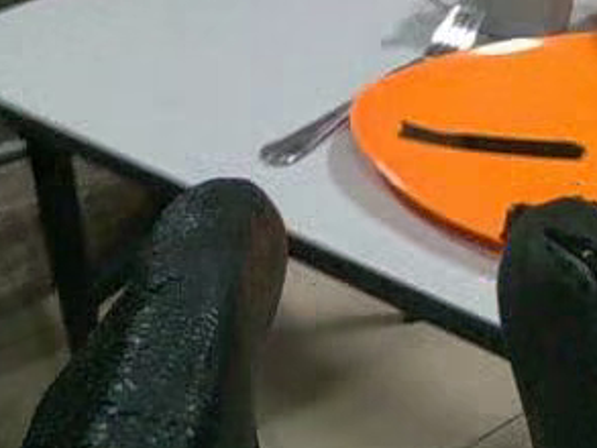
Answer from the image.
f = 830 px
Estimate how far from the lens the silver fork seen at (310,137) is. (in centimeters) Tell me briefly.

The camera sees the silver fork seen at (310,137) at a depth of 44.1 centimeters.

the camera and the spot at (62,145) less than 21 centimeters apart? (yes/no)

No

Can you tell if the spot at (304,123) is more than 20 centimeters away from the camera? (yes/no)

Yes

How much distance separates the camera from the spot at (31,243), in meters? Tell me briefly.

The spot at (31,243) appears at a camera distance of 0.928 meters.

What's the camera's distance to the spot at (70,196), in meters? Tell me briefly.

From the viewpoint of this photo, the spot at (70,196) is 0.643 meters away.

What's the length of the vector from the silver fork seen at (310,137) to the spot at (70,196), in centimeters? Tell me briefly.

The distance from the silver fork seen at (310,137) to the spot at (70,196) is 27.2 centimeters.

